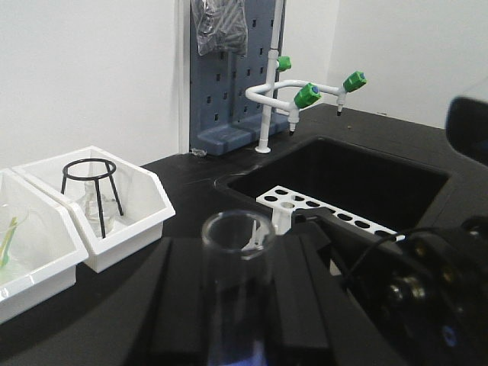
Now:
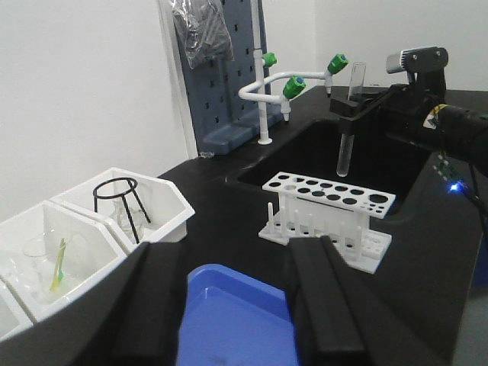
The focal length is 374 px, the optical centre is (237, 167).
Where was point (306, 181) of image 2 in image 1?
[306, 202]
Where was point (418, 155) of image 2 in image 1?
[421, 194]
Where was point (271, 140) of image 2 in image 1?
[269, 150]
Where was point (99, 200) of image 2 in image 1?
[68, 180]
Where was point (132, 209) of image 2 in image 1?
[104, 197]
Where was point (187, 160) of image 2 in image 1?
[177, 154]
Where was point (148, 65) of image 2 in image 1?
[153, 43]
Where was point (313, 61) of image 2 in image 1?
[324, 77]
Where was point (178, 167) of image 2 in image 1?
[165, 160]
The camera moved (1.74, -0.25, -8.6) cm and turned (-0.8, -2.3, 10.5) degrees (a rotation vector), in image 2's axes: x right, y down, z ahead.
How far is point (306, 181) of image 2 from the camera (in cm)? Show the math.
Match in image 1: (306, 202)
Lens distortion: small
Without the rotation = (306, 202) rotated by (0.8, 2.3, -10.5) degrees = (326, 182)
Parallax in x = 326 - 306 = 20 px
Pixels from centre = 326 - 237 = 89 px
Depth = (focal length · move right - pixels from centre · move ahead) / parallax = (374 · 1.74 - 89 · (-8.6)) / 20 = (650.76 - (-765.4)) / 20 = 1416.16 / 20 = 70.8 cm
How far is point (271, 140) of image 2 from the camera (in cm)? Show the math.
Match in image 1: (269, 150)
Lens distortion: small
Without the rotation = (269, 150) rotated by (0.8, 2.3, -10.5) degrees = (280, 138)
Parallax in x = 280 - 271 = 9 px, too small to triangulate
Estimated depth ≈ 116.0 cm
